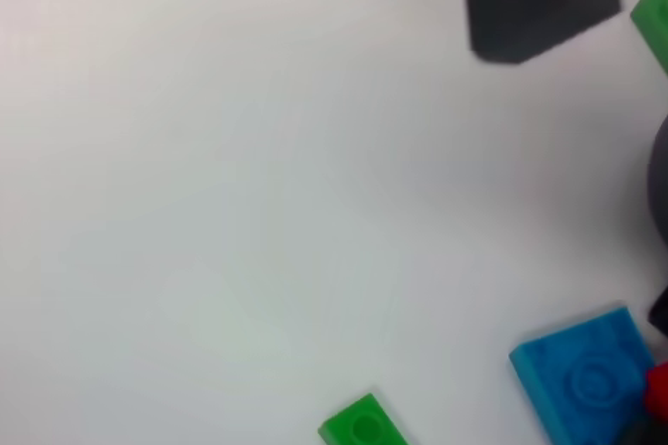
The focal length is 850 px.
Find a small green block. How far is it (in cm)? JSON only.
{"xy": [367, 442], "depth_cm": 22.7}
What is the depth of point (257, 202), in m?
0.257
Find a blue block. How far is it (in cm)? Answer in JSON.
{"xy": [581, 372], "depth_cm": 23.4}
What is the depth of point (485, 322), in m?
0.248
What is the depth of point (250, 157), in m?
0.262
